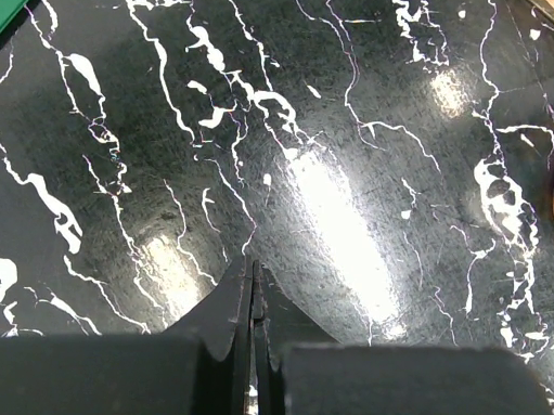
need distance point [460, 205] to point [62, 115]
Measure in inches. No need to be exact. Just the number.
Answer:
10
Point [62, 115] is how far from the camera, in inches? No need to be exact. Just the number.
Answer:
9
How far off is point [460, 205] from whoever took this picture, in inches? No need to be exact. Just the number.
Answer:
11
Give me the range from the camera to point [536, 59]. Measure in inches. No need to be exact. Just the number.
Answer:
11
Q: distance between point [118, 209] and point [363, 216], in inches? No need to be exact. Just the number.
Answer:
6
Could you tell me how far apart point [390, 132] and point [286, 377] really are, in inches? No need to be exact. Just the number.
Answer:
10
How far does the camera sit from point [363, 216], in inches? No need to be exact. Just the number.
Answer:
10
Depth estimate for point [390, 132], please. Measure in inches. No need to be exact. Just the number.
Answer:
10
